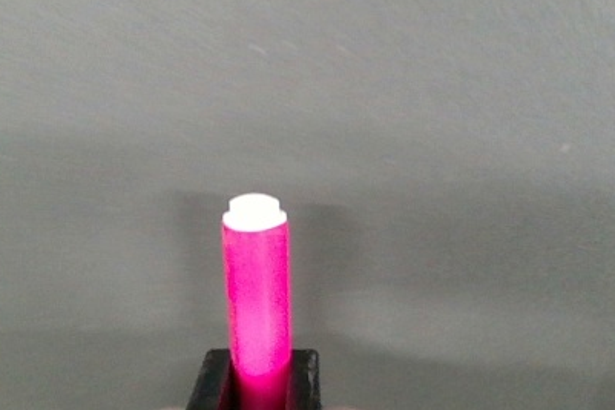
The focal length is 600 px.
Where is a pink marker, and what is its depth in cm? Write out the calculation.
Location: (256, 229)
Opposite edges: (236, 371), (286, 370)
Apparent span = √((286 - 236)² + (371 - 370)²) = 50 px
Physical span ≈ 1.2 cm
Depth = focal length × physical span / apparent span = 600 × 1.2 / 50 = 14.4 cm
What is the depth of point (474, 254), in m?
0.178
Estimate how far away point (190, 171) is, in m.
0.174
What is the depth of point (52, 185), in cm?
17.7
